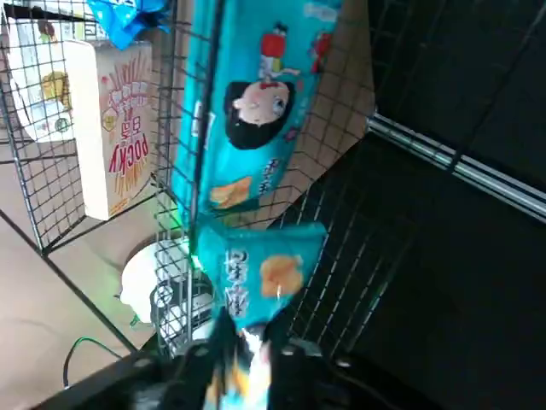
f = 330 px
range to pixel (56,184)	466 mm
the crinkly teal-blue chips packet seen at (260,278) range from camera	132 mm
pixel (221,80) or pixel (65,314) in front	pixel (221,80)
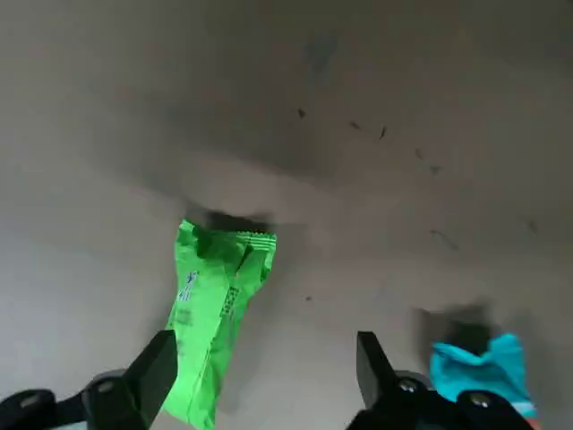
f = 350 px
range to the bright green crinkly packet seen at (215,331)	181 mm
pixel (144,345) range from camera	220 mm
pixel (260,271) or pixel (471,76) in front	pixel (260,271)
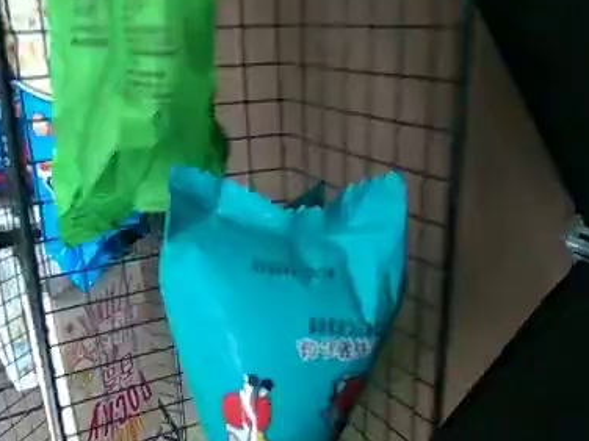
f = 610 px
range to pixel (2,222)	470 mm
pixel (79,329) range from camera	367 mm
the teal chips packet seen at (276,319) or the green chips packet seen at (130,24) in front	the teal chips packet
